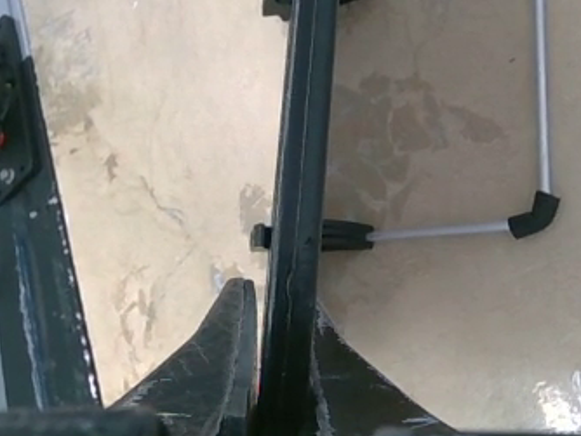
> Looking at this photo, would you say point (399, 25) is nearer to the camera than point (202, 172)?
yes
> I need to know which of point (501, 184) and point (223, 334) is farther from the camera.
point (501, 184)
> between point (477, 374) and point (374, 134) which is further from camera
point (374, 134)
